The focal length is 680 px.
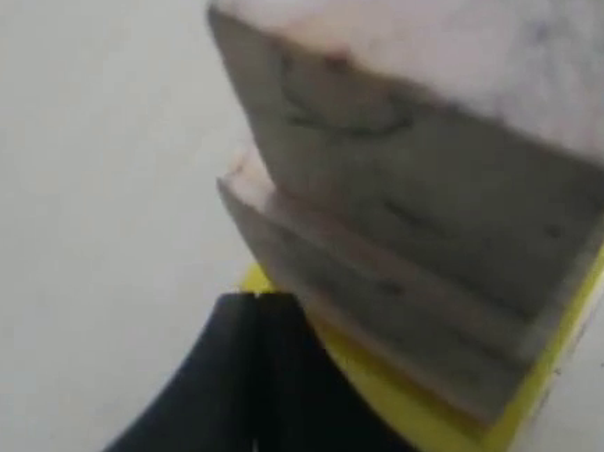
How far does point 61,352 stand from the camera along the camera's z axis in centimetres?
29.8

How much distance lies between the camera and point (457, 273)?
86 mm

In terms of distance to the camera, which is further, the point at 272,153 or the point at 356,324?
the point at 356,324

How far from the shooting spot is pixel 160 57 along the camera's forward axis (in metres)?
0.352

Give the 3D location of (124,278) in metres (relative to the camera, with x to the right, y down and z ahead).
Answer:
(-0.080, 0.024, 0.307)

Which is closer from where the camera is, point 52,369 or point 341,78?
point 341,78

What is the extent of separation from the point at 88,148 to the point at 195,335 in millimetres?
114

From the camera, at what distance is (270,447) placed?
92 millimetres

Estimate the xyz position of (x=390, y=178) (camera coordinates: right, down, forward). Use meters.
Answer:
(0.009, -0.005, 0.072)

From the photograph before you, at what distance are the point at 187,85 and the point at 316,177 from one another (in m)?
0.274

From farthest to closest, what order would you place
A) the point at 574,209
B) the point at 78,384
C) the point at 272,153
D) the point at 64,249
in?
the point at 64,249 → the point at 78,384 → the point at 272,153 → the point at 574,209

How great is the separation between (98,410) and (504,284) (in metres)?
0.241

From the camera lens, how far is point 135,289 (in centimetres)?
30.4

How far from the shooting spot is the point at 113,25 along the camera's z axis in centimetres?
36.5

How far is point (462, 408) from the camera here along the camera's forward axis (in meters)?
0.129

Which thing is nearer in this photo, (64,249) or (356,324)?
(356,324)

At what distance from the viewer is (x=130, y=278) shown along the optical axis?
0.307m

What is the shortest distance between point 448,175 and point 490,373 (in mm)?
45

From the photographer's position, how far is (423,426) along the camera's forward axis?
0.143m

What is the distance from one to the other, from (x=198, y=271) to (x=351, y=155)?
23.8cm

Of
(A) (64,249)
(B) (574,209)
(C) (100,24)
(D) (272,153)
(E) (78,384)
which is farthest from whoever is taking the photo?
(C) (100,24)

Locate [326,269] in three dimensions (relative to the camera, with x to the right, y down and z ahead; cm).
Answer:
(0.4, 0.6, 10.3)

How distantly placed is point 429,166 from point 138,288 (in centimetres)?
25.5
